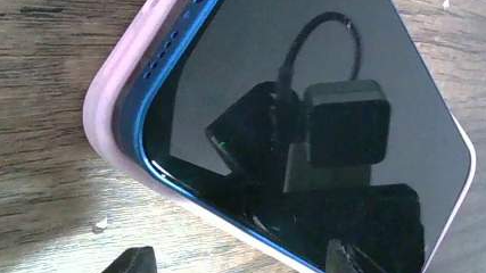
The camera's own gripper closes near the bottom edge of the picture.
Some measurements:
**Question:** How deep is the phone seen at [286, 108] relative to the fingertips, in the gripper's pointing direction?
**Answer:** 2.4 cm

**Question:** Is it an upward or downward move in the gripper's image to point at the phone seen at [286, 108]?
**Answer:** up

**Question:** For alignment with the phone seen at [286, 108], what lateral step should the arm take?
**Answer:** right 1.0 cm

